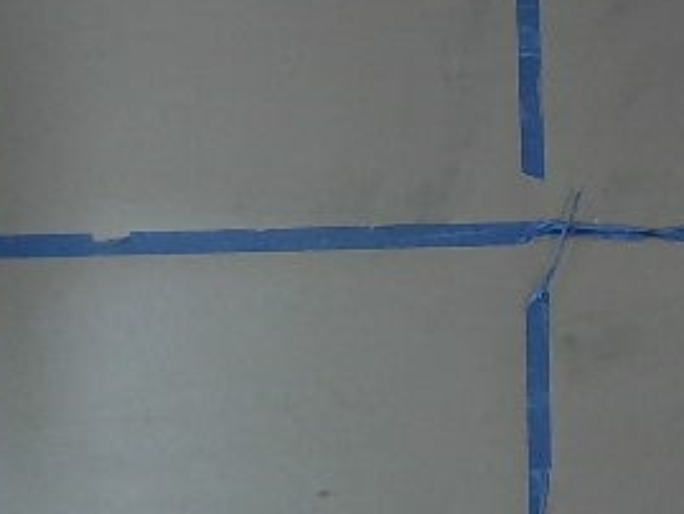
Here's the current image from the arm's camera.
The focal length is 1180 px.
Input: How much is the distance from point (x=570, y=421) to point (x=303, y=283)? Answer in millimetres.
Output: 129
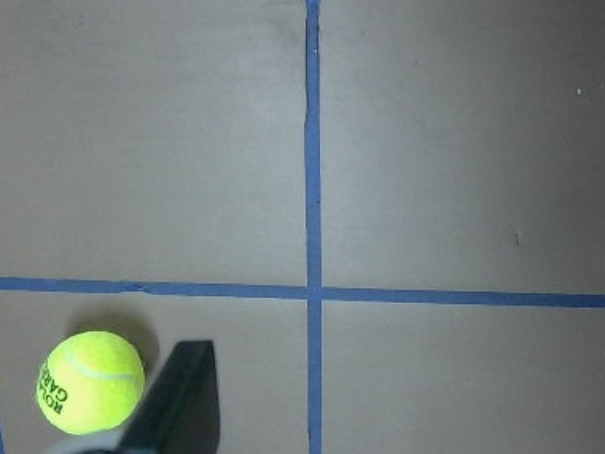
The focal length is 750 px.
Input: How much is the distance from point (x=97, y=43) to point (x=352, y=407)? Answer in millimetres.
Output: 308
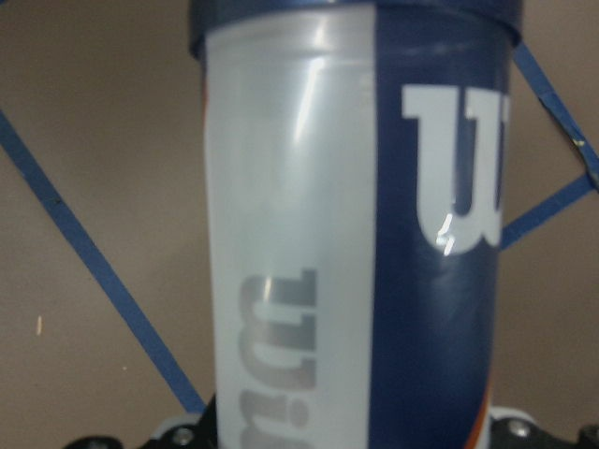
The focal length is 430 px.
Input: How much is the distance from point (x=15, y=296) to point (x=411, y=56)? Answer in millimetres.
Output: 217
